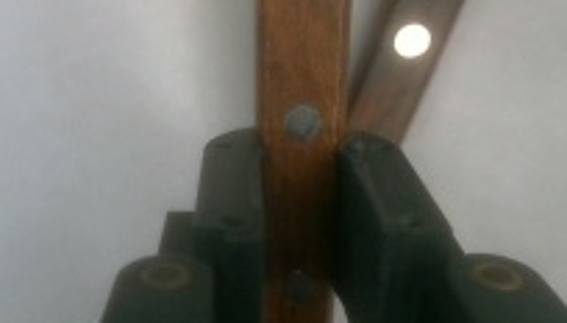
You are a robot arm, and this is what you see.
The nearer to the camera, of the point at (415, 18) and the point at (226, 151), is the point at (226, 151).
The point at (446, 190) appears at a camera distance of 13.4 centimeters.
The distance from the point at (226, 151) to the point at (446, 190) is 6.2 centimeters.
